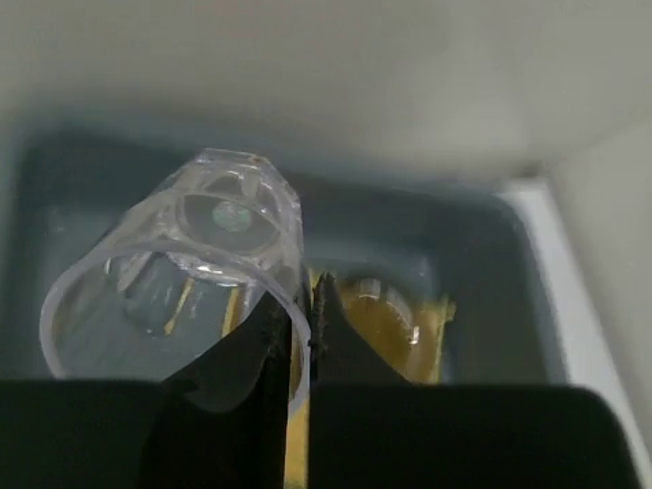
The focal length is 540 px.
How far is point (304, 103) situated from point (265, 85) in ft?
0.186

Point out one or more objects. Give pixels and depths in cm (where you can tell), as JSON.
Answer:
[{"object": "small clear cup", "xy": [182, 276]}, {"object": "bin", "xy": [39, 180], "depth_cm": 36.3}, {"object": "mat", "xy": [429, 344], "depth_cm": 59.8}]

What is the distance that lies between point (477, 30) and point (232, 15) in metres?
0.195

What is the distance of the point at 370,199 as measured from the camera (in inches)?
19.89

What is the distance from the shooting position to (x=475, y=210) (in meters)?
0.558

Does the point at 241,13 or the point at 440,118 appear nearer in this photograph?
the point at 241,13

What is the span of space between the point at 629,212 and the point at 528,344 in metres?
0.367

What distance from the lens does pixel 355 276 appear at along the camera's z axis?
1.951 feet

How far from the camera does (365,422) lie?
0.033 meters

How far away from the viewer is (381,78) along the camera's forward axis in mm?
451

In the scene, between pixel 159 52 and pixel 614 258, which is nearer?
pixel 159 52

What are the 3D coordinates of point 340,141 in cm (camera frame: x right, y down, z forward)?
(1.5, -10.9, 56.9)

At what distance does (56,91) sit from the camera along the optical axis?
0.357 m

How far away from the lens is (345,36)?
1.220 ft

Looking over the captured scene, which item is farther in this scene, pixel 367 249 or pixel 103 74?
pixel 367 249

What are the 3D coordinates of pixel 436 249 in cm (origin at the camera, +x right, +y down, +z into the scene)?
(12.8, 0.6, 62.6)

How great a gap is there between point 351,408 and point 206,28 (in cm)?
33.4

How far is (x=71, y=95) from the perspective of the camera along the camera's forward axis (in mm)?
367
